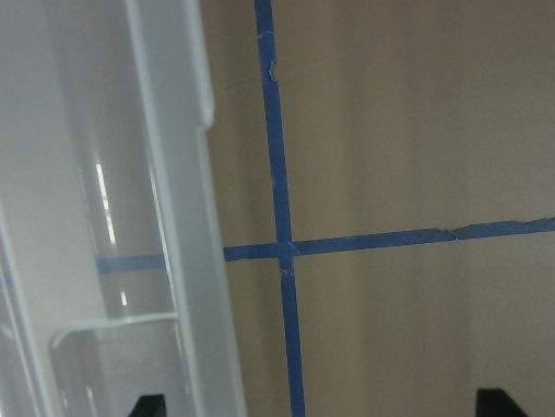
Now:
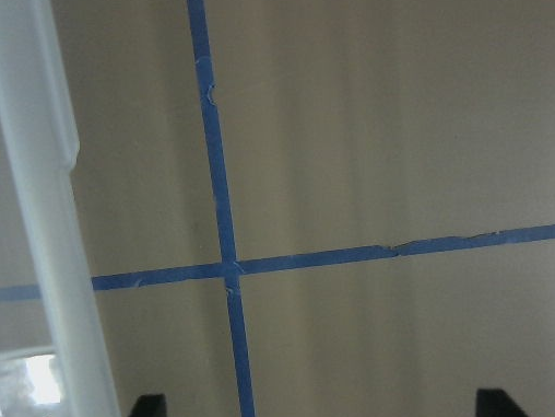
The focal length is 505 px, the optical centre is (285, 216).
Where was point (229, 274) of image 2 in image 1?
[284, 254]
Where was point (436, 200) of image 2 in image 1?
[496, 184]
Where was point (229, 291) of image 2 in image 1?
[284, 272]
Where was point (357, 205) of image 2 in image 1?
[416, 187]
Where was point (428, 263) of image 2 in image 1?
[485, 247]
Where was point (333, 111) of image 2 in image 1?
[396, 89]
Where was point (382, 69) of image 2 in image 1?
[448, 47]
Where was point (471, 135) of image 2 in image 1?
[535, 117]
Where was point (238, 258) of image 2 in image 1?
[294, 239]
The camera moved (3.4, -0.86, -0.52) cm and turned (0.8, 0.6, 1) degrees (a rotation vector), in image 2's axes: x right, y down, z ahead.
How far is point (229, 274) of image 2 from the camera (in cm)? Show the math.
Same point in image 1: (284, 254)
Lens distortion: small
With the camera's turn undone = (284, 254) rotated by (-0.8, -0.6, -1) degrees = (279, 261)
Disparity in x = 279 - 229 = 50 px
Pixels from centre = 279 - 285 = -6 px
Depth = (focal length * move right - pixels from centre * move ahead) / disparity = (505 * 3.4 - (-6) * (-0.52)) / 50 = (1717 - 3.12) / 50 = 1713.88 / 50 = 34.3 cm
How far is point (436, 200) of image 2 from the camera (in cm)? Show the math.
Same point in image 1: (496, 184)
Lens distortion: small
With the camera's turn undone = (496, 184) rotated by (-0.8, -0.6, -1) degrees = (489, 188)
Disparity in x = 489 - 436 = 53 px
Pixels from centre = 489 - 285 = 204 px
Depth = (focal length * move right - pixels from centre * move ahead) / disparity = (505 * 3.4 - 204 * (-0.52)) / 53 = (1717 - (-106.08)) / 53 = 1823.08 / 53 = 34.4 cm
